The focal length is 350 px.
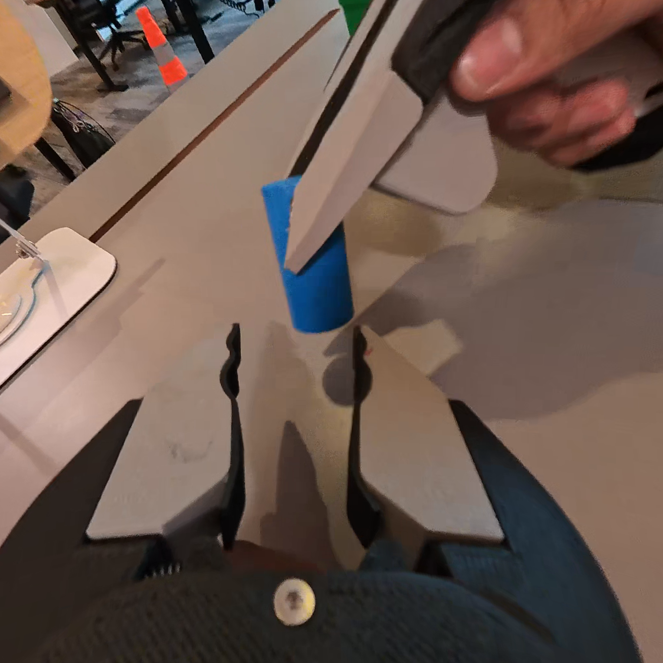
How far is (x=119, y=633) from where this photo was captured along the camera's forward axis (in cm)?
4.1

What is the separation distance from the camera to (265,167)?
33.5 cm

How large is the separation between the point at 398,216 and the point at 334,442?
16.0 cm

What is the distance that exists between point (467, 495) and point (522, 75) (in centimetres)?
11.3

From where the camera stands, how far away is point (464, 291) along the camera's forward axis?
0.202 meters

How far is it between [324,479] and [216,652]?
0.124m

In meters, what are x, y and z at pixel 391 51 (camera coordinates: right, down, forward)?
(0.014, -0.072, 0.099)

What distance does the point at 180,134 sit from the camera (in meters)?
0.436

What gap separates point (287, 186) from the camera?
12.7 centimetres

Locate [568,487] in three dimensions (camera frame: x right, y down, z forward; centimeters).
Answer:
(8.9, 6.1, 13.9)

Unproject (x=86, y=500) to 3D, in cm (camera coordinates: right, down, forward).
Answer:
(-4.7, 3.3, 6.0)

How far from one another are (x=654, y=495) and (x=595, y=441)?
0.075 feet

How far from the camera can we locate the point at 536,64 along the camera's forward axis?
0.354 feet

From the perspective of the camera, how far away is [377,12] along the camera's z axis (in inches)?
5.30

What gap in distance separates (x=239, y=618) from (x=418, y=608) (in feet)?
0.082

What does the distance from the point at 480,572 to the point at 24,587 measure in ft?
0.239

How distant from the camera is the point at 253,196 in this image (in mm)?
312

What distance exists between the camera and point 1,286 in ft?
1.108
